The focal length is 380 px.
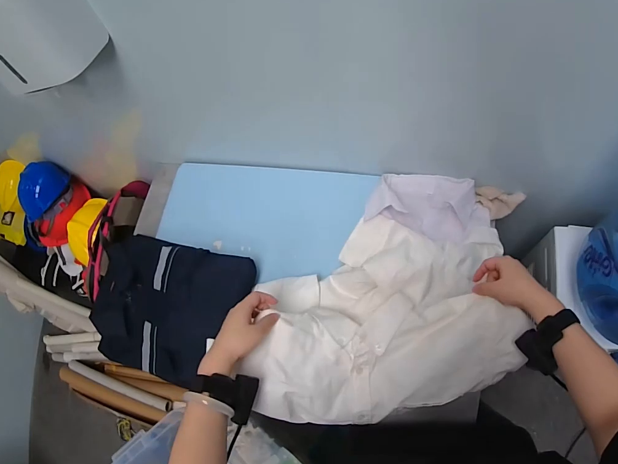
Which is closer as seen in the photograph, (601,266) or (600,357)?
(600,357)

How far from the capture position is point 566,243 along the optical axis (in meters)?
0.627

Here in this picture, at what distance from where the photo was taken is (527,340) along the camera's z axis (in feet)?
1.447

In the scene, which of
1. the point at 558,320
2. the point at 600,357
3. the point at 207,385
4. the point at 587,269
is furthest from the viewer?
the point at 207,385

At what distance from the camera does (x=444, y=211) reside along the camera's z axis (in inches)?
26.64

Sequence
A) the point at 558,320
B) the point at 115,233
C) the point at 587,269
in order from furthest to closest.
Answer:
1. the point at 115,233
2. the point at 587,269
3. the point at 558,320

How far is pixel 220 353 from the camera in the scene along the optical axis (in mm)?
474

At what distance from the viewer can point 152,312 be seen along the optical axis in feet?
2.312

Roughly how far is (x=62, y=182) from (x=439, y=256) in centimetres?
126.8

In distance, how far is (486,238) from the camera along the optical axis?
650mm

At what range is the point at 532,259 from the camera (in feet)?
2.564

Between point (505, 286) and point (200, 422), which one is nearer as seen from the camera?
point (200, 422)

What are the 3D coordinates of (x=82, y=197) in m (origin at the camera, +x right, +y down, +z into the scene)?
(-0.872, -0.123, 1.253)

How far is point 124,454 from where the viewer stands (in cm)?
63.1

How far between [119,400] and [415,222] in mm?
1469

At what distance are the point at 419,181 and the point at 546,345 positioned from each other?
0.421 metres

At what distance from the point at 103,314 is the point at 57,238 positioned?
72.3 cm

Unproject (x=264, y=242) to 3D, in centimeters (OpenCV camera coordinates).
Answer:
(-9.2, 2.2, 77.3)

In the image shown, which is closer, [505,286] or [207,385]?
[505,286]

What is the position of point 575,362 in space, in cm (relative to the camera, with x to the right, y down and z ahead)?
(29.9, 15.4, 33.4)

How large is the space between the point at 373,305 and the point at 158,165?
0.672 m

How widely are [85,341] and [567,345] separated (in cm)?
187.9

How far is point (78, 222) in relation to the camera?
3.460ft
